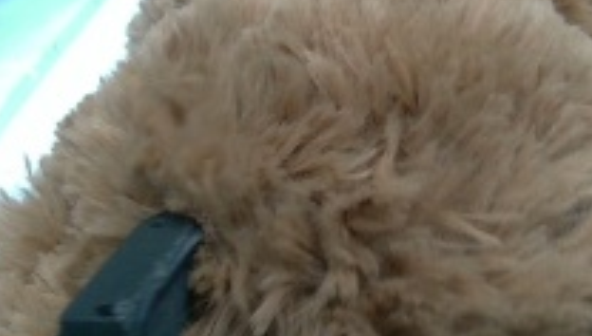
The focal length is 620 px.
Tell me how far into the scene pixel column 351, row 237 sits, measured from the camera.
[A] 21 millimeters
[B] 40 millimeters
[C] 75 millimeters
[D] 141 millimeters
C
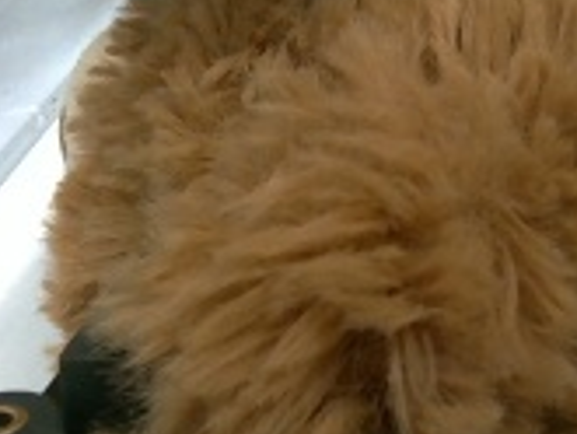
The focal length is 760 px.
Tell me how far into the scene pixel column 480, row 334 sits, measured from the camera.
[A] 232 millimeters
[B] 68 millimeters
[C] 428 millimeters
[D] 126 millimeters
B
